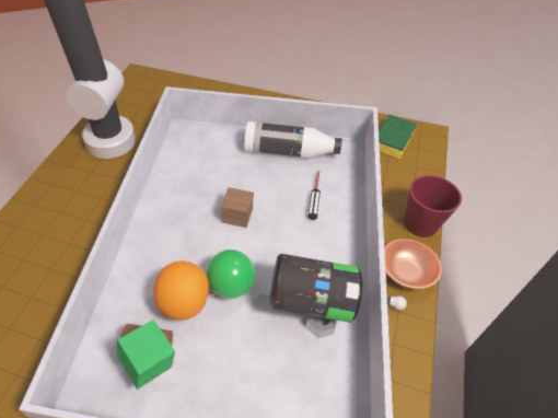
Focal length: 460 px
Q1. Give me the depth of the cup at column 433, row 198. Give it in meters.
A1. 0.77 m or so.

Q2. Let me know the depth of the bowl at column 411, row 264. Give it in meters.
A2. It's roughly 0.73 m from the lens.

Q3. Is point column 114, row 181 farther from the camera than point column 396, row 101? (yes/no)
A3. No

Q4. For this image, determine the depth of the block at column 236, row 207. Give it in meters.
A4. About 0.72 m.

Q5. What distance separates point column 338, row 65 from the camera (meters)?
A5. Estimated at 2.64 m.

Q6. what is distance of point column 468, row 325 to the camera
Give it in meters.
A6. 1.66 m or so.

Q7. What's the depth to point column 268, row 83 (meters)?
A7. Looks like 2.49 m.

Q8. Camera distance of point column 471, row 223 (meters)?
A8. It's 1.95 m away.

